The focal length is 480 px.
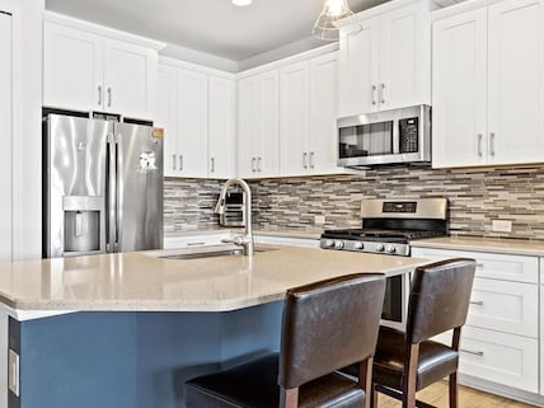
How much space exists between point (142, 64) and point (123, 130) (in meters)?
0.73

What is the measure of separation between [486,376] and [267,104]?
297 cm

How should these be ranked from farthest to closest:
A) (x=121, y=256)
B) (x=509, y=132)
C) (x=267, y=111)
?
(x=267, y=111), (x=509, y=132), (x=121, y=256)

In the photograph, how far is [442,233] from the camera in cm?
365

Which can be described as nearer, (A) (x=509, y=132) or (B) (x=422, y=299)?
(B) (x=422, y=299)

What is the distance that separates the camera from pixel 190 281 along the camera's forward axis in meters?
1.53

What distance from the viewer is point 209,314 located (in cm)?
167

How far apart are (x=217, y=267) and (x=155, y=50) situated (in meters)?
2.81

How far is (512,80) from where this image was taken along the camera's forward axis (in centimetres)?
306

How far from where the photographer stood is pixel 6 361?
1475mm

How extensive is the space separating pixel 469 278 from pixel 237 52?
12.8ft

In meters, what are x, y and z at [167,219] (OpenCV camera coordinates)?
(-1.05, 0.15, 4.73)

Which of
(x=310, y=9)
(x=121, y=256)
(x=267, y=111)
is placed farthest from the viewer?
(x=267, y=111)

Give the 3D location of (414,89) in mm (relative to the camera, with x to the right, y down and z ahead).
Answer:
(1011, -812, 3465)

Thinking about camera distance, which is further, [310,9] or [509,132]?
[310,9]

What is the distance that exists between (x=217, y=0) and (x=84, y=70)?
115 cm

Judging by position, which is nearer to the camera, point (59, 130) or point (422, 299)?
point (422, 299)

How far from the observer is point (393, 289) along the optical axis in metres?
3.26

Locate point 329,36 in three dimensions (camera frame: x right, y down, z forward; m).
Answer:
(0.50, -1.48, 4.26)

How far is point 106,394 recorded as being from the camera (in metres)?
1.51

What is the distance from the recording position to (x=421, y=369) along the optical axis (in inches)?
67.4

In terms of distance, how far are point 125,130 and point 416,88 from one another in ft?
7.02

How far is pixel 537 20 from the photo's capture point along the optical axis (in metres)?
2.96
